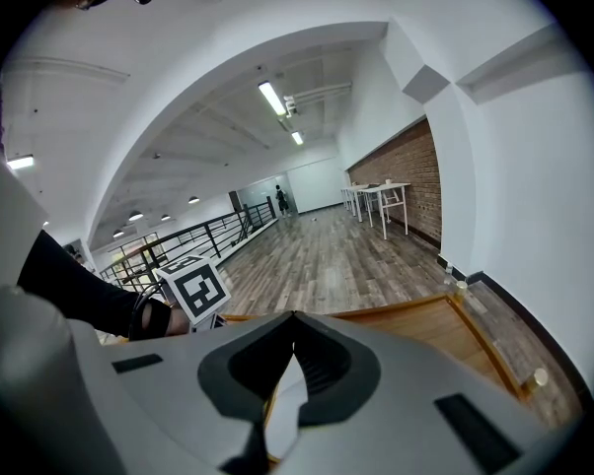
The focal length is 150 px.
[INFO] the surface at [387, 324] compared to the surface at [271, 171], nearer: the surface at [387, 324]
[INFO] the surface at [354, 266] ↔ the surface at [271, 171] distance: 461 centimeters
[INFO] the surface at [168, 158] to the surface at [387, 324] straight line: 505 centimeters
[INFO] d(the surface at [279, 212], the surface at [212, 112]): 359 centimeters
